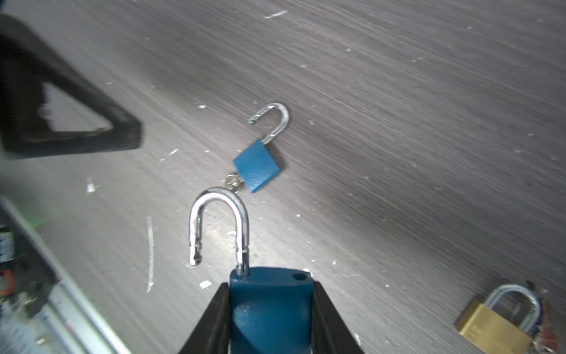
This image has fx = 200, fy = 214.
point x=431, y=192 z-depth = 16.4 centimetres
viewer distance to point x=121, y=323 = 23.1 centimetres
which farther point x=112, y=187 vs point x=494, y=117 = point x=112, y=187
spatial distance point x=431, y=192 to point x=258, y=22 = 22.4 centimetres
